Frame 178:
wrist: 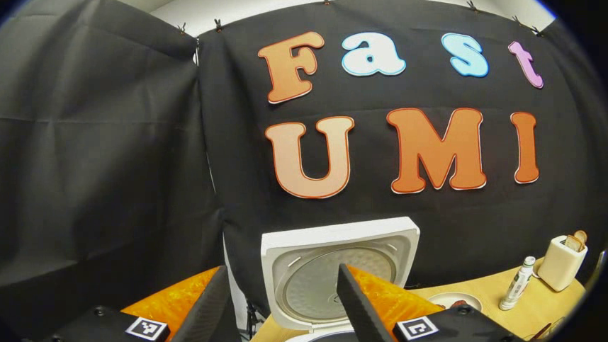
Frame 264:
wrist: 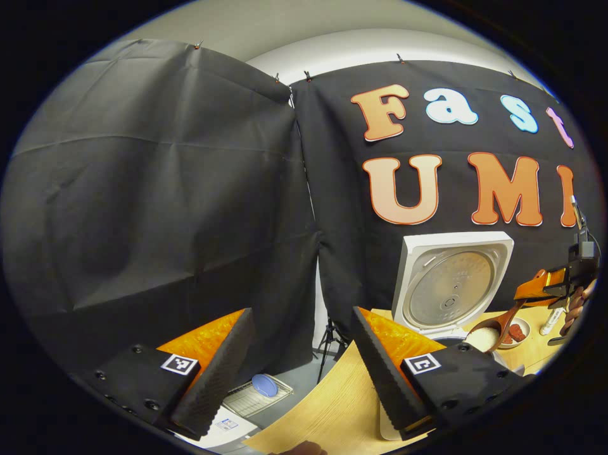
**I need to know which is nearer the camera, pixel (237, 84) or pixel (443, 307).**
Looks like pixel (443, 307).

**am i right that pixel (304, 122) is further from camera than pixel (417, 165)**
Yep

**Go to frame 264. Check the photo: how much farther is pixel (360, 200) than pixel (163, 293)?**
It's 54.8 cm deeper.

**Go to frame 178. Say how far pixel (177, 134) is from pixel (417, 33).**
I get 105.5 cm.

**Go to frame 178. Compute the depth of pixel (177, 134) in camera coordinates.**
Roughly 75.7 cm.

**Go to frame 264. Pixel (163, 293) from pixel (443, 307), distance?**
That's roughly 62.2 cm.

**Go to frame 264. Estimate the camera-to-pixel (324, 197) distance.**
Looks like 97.7 cm.

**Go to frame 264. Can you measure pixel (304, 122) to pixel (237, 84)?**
Straight line: 45.0 cm.

